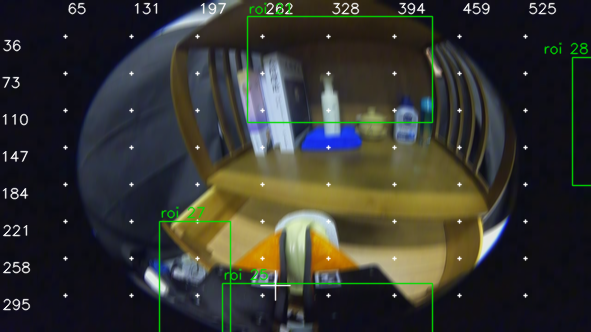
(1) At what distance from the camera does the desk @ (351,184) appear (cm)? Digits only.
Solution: 20.4
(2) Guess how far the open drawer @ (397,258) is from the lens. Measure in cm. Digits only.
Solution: 16.5
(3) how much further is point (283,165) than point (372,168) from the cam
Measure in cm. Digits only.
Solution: 5.2
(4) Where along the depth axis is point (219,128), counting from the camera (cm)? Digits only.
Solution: 73.5
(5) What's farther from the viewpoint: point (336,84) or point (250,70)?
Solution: point (336,84)
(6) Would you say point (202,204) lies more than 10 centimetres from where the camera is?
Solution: Yes
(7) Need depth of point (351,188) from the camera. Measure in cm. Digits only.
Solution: 19.7
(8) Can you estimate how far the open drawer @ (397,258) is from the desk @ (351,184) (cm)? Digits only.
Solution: 16.9
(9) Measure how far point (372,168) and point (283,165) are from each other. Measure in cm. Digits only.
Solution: 16.1
